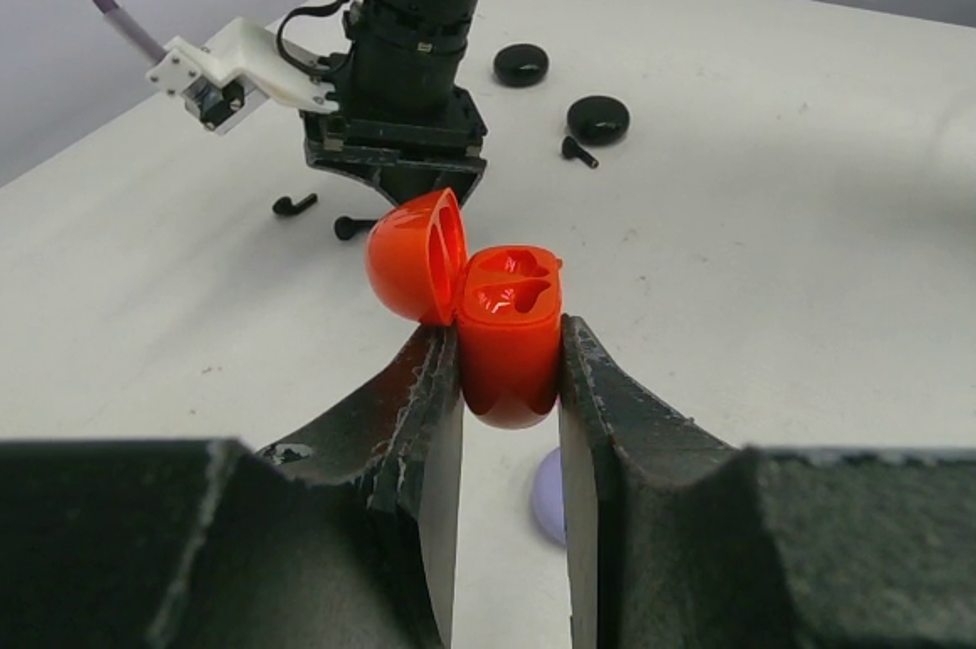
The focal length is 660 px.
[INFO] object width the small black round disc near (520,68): 4.8 cm
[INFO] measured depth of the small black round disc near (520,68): 57.2 cm
